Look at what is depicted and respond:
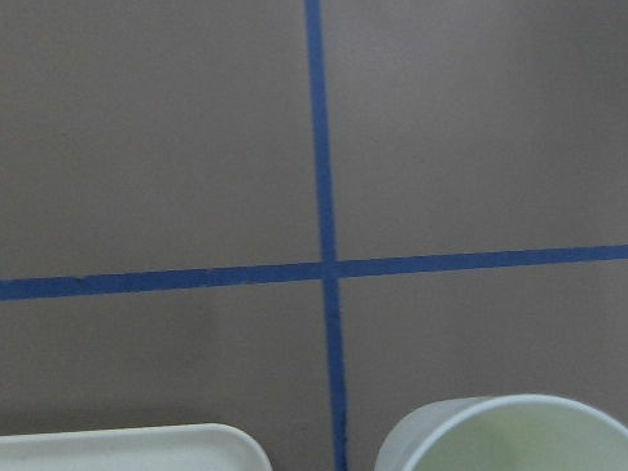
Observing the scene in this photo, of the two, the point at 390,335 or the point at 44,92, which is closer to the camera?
the point at 44,92

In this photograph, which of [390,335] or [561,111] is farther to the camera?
[561,111]

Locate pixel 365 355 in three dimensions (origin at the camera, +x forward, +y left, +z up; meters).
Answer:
(0.350, -0.030, -0.069)

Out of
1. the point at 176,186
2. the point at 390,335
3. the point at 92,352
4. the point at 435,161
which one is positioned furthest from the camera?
the point at 435,161

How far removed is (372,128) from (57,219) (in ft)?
0.616

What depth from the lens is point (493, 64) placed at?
0.412 metres

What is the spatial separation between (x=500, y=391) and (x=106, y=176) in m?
0.265

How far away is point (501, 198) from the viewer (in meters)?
0.396

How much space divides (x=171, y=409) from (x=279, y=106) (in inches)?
7.07

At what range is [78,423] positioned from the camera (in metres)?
0.301

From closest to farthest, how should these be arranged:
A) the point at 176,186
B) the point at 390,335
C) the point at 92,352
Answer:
the point at 92,352 < the point at 176,186 < the point at 390,335

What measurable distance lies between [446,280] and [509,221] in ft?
0.209

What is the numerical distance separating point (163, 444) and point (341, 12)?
27.5cm

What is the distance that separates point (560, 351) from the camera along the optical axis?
1.282 ft

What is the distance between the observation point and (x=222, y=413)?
321 millimetres

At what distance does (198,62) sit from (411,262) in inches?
6.80

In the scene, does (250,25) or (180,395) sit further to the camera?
(250,25)

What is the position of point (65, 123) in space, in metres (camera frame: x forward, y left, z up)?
(0.322, 0.131, 0.059)

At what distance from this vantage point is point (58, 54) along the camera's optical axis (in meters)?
0.326

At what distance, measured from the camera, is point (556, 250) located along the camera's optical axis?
0.402 m

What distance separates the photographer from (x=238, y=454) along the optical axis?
31.6 centimetres

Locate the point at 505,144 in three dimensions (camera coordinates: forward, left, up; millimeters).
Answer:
(404, -131, 62)

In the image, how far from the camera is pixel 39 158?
0.315 m
